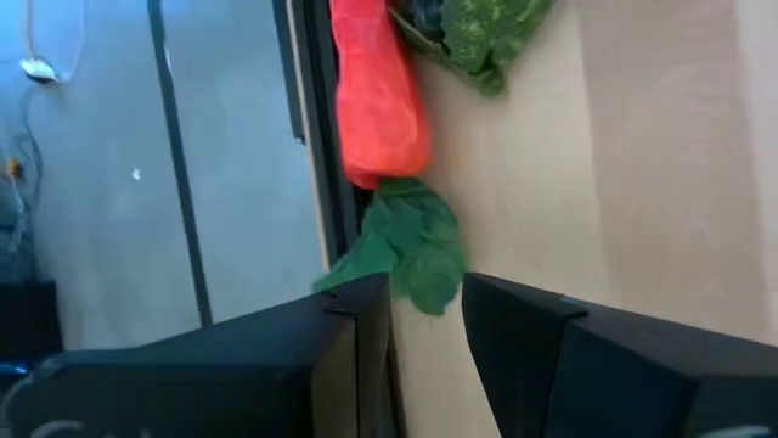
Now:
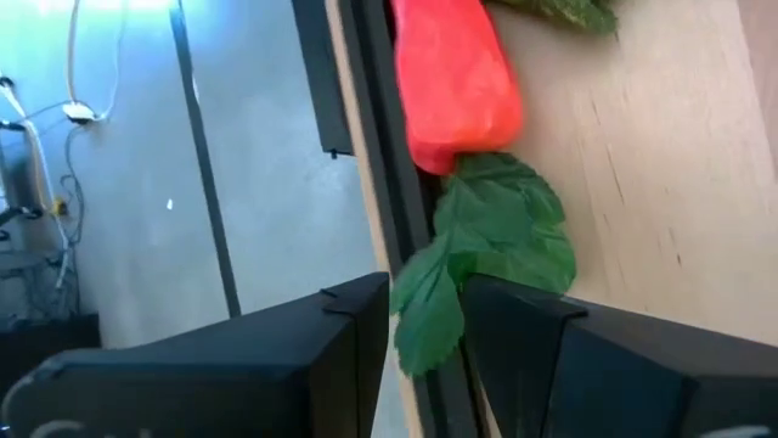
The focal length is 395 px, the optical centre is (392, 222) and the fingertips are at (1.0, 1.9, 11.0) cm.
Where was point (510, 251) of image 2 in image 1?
[417, 254]
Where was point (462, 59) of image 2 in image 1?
[384, 108]
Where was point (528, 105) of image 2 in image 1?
[438, 139]
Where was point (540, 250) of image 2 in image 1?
[441, 253]
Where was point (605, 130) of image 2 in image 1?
[494, 164]
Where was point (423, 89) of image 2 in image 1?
[354, 127]
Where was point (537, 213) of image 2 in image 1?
[436, 225]
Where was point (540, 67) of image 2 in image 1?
[451, 109]
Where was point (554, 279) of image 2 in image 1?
[452, 275]
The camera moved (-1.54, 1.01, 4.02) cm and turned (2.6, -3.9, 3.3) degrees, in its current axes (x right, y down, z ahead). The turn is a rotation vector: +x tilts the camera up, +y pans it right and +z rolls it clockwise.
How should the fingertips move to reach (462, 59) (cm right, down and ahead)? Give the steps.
Same point in image 1: (384, 108)
Lens distortion: small
Corrected for the turn = (384, 108) rotated by (-2.6, 3.9, -3.3) degrees = (405, 127)
Shift in y = 127 - 59 = 68 px
Pixels from centre = 127 - 222 = -95 px
Depth = (focal length * move down - pixels from centre * move ahead) / shift = (395 * 1.01 - (-95) * 4.02) / 68 = (398.95 - (-381.9)) / 68 = 780.85 / 68 = 11.5 cm
Right of the camera = (x - centre x) * depth / focal length = (462 - 392) * 11.5 / 395 = 2.0 cm
Down from the camera = (y - centre y) * depth / focal length = (59 - 222) * 11.5 / 395 = -4.7 cm
From the fingertips = (right, down, depth) - fingertips = (2.0, -4.7, 11.5) - (1.0, 1.9, 11.0) = (1.0, -6.6, 0.5) cm
Between the fingers? no
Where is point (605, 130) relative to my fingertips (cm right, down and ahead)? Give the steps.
Same point in image 1: (494, 164)
Lens distortion: small
Corrected for the turn = (494, 164) rotated by (-2.6, 3.9, -3.3) degrees = (519, 175)
Shift in x = 519 - 605 = -86 px
Pixels from centre = 519 - 392 = 127 px
Depth = (focal length * move right - pixels from centre * move ahead) / shift = (395 * (-1.54) - 127 * 4.02) / (-86) = (-608.3 - 510.54) / (-86) = -1118.84 / (-86) = 13.0 cm
Right of the camera = (x - centre x) * depth / focal length = (605 - 392) * 13.0 / 395 = 7.0 cm
Down from the camera = (y - centre y) * depth / focal length = (130 - 222) * 13.0 / 395 = -3.0 cm
From the fingertips = (right, down, depth) - fingertips = (7.0, -3.0, 13.0) - (1.0, 1.9, 11.0) = (6.0, -4.9, 2.0) cm
Between the fingers? no
